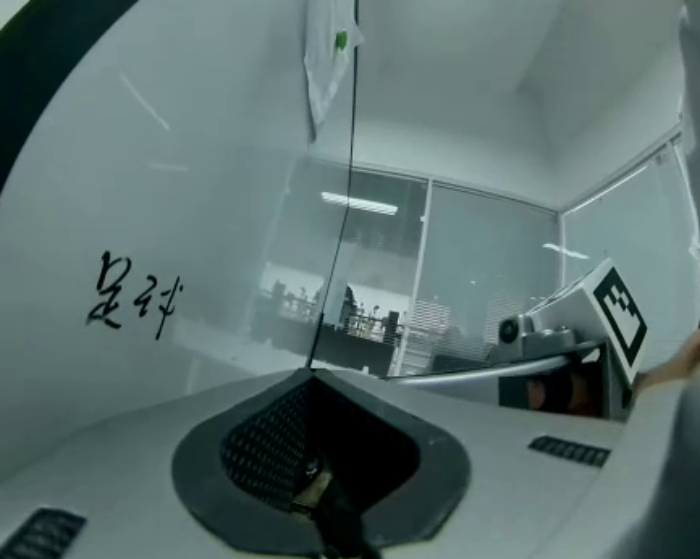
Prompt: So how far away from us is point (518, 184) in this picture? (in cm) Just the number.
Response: 196.7

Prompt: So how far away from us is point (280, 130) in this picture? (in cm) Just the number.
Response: 16.1

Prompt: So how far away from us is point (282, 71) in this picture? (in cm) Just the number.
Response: 13.0

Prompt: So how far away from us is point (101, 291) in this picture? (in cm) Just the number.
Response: 5.4

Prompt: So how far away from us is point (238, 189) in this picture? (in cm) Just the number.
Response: 12.8

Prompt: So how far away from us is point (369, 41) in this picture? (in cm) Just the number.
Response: 179.3

